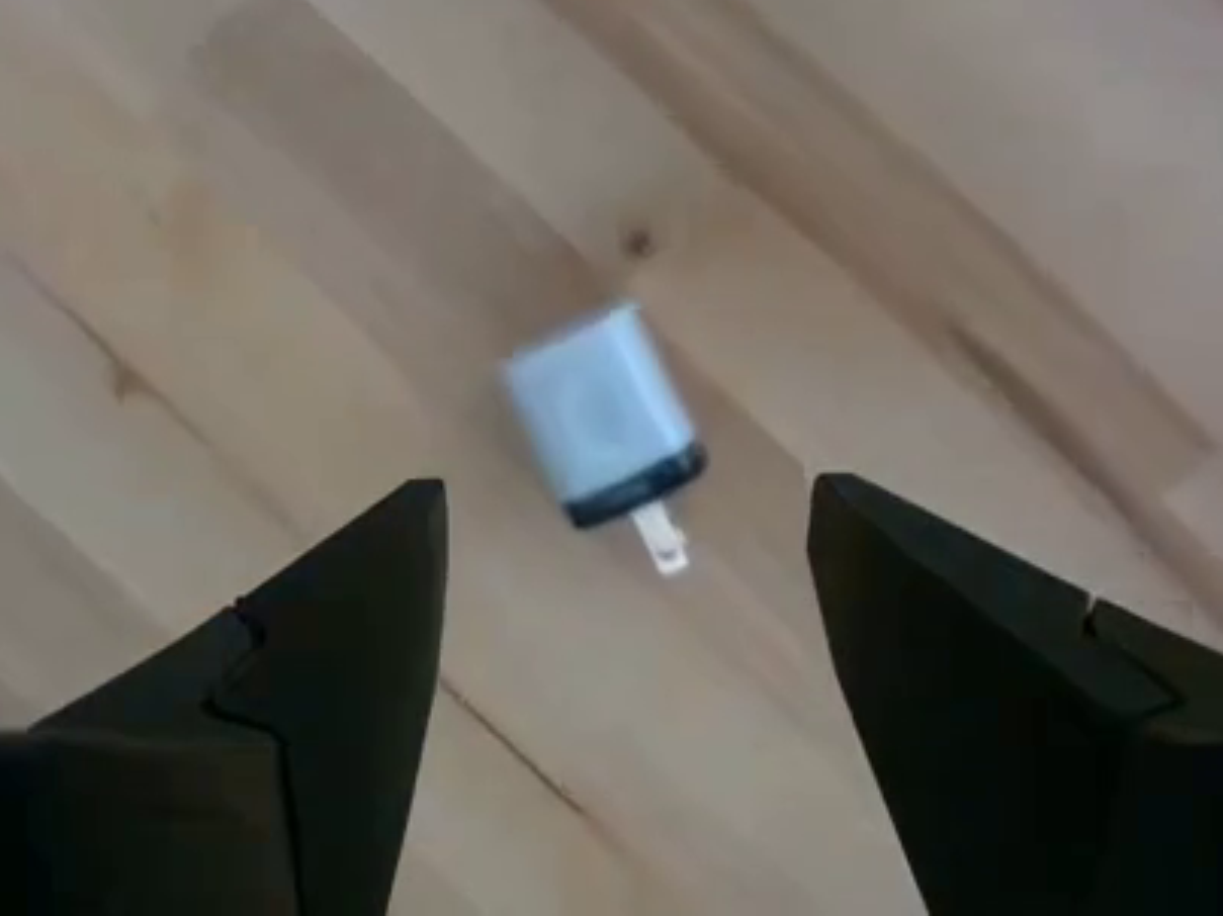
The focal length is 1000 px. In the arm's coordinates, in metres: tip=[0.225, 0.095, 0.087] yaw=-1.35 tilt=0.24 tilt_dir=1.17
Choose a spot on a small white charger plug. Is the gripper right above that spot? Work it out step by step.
Small white charger plug: at (608, 426)
Spot straight below the gripper: (702, 352)
Error right in the picture ≈ -0.015 m
Error up in the picture ≈ -0.008 m
Picture right, in the arm's axes = (cos(yaw), sin(yaw)) = (cos(-1.35), sin(-1.35)) = (0.219, -0.976)
Picture up, in the arm's axes = (-sin(yaw), cos(yaw)) = (0.976, 0.219)
Move = error right * picture right + error up * picture up = -0.015 * (0.219, -0.976) + (-0.008) * (0.976, 0.219) = (-0.011, 0.013) m
Goal = tip + move = (0.225, 0.095) + (-0.011, 0.013) = (0.214, 0.108) m
Distance to move = sqrt((-0.011)^2 + 0.013^2) = 0.017 m
Lined up (within 0.02 m)? 0.017 < 0.02, so yes
